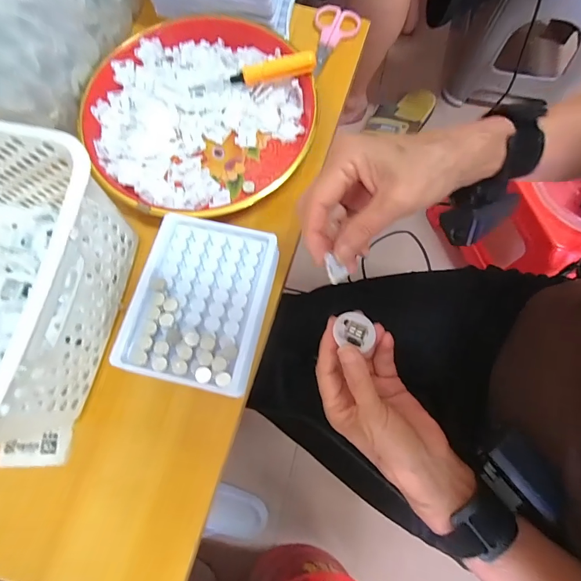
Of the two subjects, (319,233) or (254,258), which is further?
(254,258)

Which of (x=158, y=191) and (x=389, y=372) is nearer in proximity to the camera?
(x=389, y=372)

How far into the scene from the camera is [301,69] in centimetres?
34.8

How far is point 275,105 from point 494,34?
28.40 inches

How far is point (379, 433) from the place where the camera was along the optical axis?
0.804 ft

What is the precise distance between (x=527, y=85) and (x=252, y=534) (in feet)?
3.80

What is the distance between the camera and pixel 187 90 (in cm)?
37.5

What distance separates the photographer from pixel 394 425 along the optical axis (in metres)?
0.25

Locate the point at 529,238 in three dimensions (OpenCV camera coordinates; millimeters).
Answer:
(407, -87, 596)

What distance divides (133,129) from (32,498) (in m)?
0.33

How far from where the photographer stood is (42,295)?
0.23 metres

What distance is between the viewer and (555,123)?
26.5 centimetres

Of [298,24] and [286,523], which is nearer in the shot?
[298,24]

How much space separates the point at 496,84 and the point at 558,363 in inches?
33.96

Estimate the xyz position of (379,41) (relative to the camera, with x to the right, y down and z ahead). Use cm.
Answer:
(18.1, -49.7, 72.8)

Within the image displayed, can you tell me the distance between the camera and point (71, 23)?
0.34 metres

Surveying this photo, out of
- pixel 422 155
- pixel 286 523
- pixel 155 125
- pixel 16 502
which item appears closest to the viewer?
pixel 422 155

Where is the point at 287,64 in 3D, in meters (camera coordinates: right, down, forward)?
(-0.002, -0.212, 0.347)

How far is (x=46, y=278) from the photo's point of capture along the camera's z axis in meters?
0.24

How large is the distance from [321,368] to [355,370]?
35mm

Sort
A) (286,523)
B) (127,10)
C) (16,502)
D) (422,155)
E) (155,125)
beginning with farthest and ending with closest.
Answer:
(286,523)
(127,10)
(155,125)
(16,502)
(422,155)

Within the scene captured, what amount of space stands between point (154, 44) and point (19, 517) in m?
0.44

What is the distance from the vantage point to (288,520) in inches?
27.96
